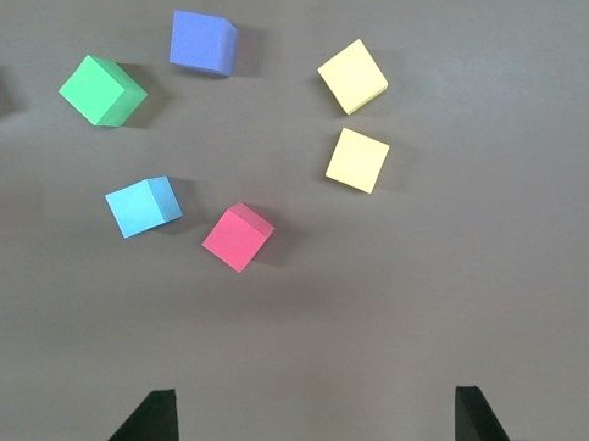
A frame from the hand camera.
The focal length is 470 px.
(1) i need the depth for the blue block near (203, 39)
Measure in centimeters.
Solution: about 56 cm
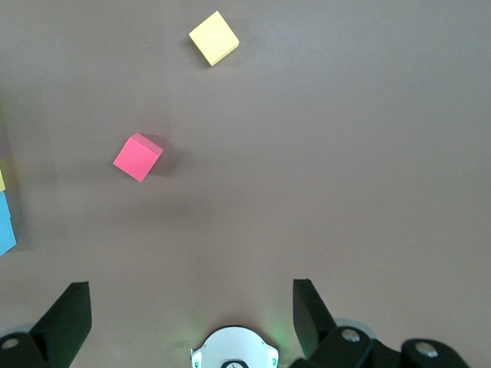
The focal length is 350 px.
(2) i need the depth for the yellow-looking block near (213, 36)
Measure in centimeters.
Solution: about 57 cm
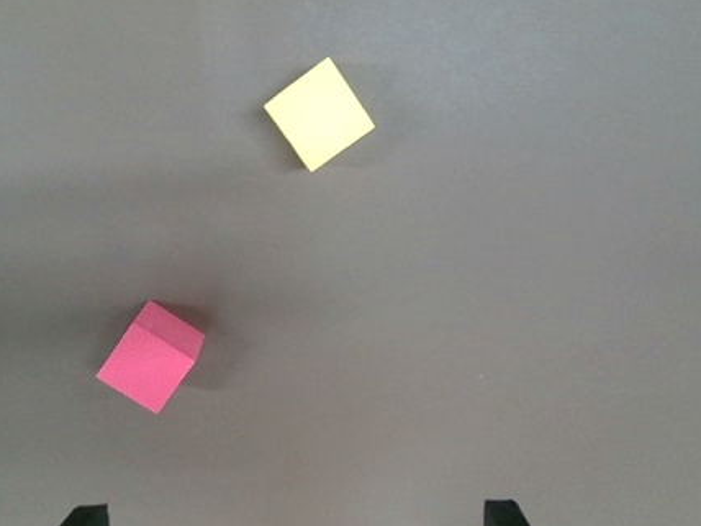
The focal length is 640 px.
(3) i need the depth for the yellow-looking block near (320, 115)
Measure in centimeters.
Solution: about 48 cm
